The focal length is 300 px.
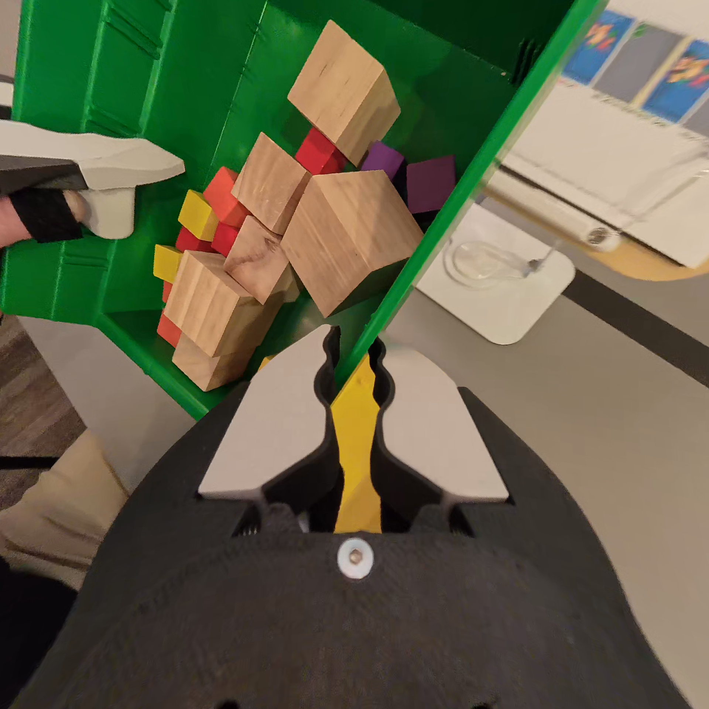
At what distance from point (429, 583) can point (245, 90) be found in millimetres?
277

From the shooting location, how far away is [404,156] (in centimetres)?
16.9

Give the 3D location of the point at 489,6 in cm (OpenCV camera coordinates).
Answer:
(5.8, -14.9, 12.7)

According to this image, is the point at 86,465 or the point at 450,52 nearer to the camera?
the point at 450,52

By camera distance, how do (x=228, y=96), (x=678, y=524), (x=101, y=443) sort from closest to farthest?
(x=228, y=96) < (x=678, y=524) < (x=101, y=443)

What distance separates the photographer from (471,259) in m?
0.418

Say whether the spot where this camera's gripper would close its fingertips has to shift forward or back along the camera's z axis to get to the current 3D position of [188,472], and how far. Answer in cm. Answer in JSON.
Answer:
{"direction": "back", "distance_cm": 7.7}

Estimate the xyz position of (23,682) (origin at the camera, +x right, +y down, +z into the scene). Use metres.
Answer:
(-0.282, 0.280, 0.253)

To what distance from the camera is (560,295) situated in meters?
0.399

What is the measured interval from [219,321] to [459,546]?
0.574 ft

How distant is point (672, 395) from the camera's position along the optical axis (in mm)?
344

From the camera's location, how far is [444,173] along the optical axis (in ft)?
0.495

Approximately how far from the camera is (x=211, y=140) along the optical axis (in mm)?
210

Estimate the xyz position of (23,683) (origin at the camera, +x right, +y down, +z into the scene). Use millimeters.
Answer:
(-282, 280, 253)

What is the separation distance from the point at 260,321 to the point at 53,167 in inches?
4.80

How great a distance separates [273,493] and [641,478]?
42.9 centimetres

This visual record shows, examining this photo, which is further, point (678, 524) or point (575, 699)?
point (678, 524)

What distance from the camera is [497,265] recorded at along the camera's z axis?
0.412m

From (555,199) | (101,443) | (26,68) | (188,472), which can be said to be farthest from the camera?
(101,443)

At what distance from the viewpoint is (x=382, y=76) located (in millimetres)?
142

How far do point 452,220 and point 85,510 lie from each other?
1.778ft

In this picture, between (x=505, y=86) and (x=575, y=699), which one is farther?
(x=505, y=86)

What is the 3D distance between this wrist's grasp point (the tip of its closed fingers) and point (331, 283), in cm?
2.9

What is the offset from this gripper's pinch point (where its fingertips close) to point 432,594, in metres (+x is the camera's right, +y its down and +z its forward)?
(0.011, 0.046, -0.098)

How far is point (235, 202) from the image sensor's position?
195 mm

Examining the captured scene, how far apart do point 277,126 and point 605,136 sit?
23.8cm

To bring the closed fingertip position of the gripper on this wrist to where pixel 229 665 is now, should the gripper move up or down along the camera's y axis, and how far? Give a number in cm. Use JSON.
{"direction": "down", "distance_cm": 5.0}
